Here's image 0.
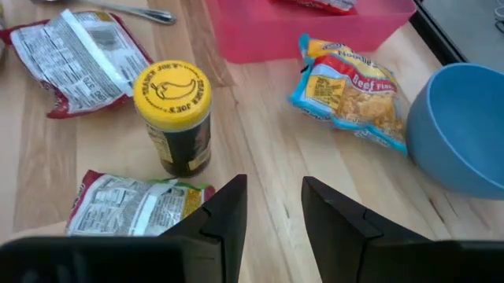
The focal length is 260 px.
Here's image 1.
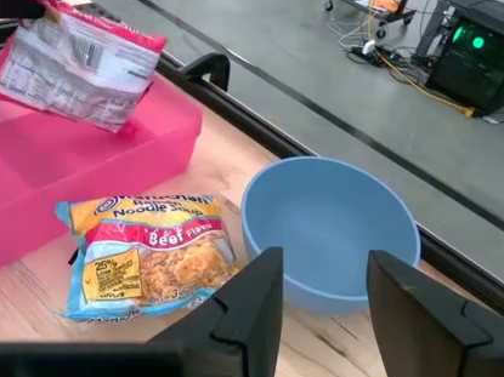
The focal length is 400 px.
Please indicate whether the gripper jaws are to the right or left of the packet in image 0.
Left.

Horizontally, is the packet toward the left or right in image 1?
Left.

